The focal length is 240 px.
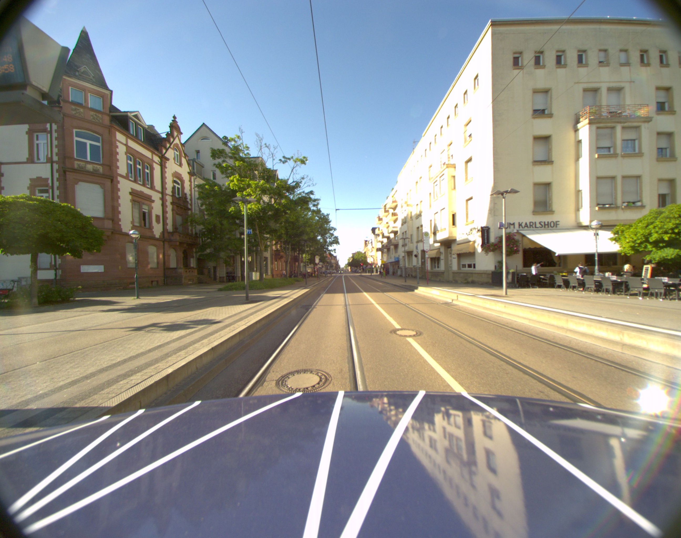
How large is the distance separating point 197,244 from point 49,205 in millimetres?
17098

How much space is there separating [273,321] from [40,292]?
45.8 ft

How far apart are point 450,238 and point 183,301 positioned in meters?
21.6

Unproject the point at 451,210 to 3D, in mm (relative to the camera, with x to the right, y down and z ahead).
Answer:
(10246, -5734, 22312)

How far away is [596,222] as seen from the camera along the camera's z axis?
52.5 ft

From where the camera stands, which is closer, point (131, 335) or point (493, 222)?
point (131, 335)

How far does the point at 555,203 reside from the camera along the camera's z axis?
1677 cm

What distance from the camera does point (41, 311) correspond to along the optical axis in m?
10.7

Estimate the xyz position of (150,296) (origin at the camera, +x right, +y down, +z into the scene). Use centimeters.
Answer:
(-1237, 163, 1548)

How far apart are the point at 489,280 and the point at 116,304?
23.2 meters

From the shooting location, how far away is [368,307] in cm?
1024

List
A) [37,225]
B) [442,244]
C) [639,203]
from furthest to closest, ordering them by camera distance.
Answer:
[442,244] > [639,203] > [37,225]

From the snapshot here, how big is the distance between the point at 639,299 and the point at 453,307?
7688 millimetres

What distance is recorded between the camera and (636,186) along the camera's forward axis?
16.1 metres

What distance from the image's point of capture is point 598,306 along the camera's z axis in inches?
326

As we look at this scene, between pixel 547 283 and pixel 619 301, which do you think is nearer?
pixel 619 301

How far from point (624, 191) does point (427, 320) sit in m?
19.6

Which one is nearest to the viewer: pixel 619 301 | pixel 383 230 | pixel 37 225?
pixel 619 301

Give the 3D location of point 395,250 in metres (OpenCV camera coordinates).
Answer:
(12.07, -4.78, 53.45)

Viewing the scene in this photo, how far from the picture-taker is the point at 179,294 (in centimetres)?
1704

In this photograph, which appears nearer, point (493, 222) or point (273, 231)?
point (493, 222)

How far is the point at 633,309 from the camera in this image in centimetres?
764

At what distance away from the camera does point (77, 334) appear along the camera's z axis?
625 cm
